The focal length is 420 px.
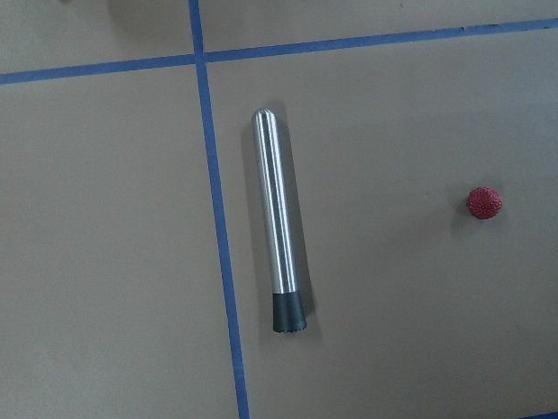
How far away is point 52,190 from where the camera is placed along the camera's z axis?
39.6 cm

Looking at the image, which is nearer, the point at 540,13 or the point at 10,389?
the point at 10,389

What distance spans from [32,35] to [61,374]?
0.322 metres

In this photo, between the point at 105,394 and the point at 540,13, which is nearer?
the point at 105,394

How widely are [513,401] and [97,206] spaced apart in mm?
451

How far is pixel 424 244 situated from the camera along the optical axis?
1.365 ft

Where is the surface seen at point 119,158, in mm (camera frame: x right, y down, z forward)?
(-152, -49, 400)

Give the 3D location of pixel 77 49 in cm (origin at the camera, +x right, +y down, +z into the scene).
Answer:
(-19.3, -15.3, 40.0)

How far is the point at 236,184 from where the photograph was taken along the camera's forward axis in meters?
0.407

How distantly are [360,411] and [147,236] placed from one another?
26.7 cm

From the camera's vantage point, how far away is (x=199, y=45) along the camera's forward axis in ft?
1.337

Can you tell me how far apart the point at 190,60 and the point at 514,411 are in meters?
0.472

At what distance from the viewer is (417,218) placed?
41.7 cm

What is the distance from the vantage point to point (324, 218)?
1.348ft

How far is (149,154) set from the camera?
1.319 ft

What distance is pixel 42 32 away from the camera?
1.308 feet

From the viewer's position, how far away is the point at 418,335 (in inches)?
16.27

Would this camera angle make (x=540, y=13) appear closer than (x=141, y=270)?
No

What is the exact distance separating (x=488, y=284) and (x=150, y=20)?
42.1cm

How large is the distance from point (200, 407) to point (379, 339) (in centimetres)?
18.5

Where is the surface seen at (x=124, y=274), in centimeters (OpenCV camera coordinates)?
(-14.6, 6.1, 39.8)
